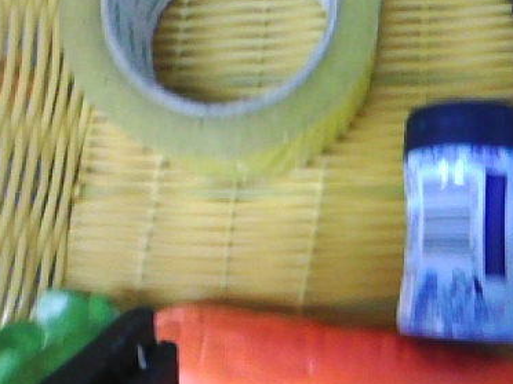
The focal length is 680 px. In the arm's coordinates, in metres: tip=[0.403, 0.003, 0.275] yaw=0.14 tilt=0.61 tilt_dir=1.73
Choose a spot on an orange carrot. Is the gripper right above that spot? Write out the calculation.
Orange carrot: at (328, 369)
Spot straight below the gripper: (357, 345)
Gap right in the picture ~ -0.010 m
Gap up in the picture ~ -0.007 m
Picture right, in the arm's axes = (cos(yaw), sin(yaw)) = (cos(0.14), sin(0.14)) = (0.990, 0.140)
Picture up, in the arm's axes = (-sin(yaw), cos(yaw)) = (-0.140, 0.990)
Move = gap right * picture right + gap up * picture up = -0.010 * (0.990, 0.140) + (-0.007) * (-0.140, 0.990) = (-0.009, -0.008) m
Goal = tip + move = (0.403, 0.003) + (-0.009, -0.008) = (0.394, -0.005) m
Length of the move = sqrt((-0.009)**2 + (-0.008)**2) = 0.012 m
Lined up (within 0.02 m)? 0.012 < 0.02, so yes
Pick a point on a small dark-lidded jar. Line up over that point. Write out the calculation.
Small dark-lidded jar: at (468, 225)
Spot straight below the gripper: (357, 345)
Gap right in the picture ~ 0.038 m
Gap up in the picture ~ 0.038 m
Picture right, in the arm's axes = (cos(yaw), sin(yaw)) = (cos(0.14), sin(0.14)) = (0.990, 0.140)
Picture up, in the arm's axes = (-sin(yaw), cos(yaw)) = (-0.140, 0.990)
Move = gap right * picture right + gap up * picture up = 0.038 * (0.990, 0.140) + 0.038 * (-0.140, 0.990) = (0.032, 0.043) m
Goal = tip + move = (0.403, 0.003) + (0.032, 0.043) = (0.435, 0.046) m
Length of the move = sqrt(0.032**2 + 0.043**2) = 0.054 m
Lined up already (within 0.02 m)? 0.054 >= 0.02, so no
